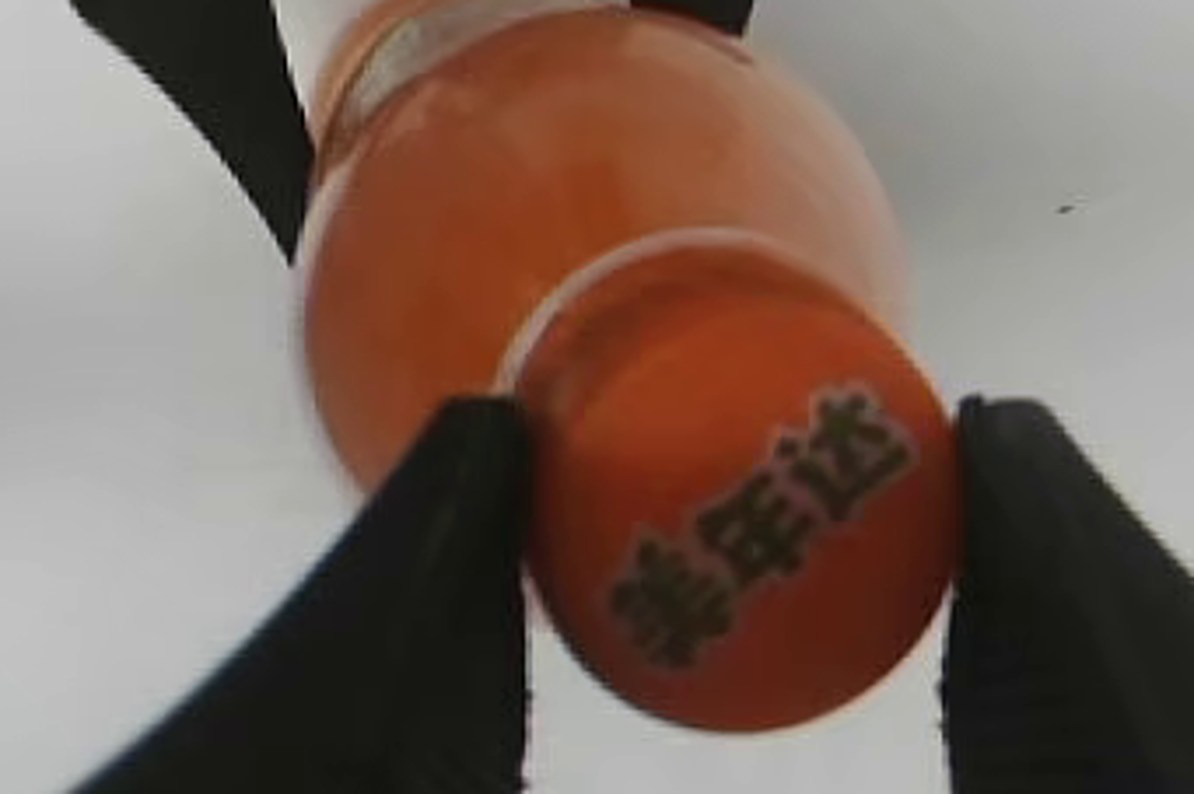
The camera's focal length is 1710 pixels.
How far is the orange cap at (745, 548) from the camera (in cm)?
11.6
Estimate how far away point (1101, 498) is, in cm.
10.2
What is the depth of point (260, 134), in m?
0.239
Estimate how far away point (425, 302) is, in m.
0.146
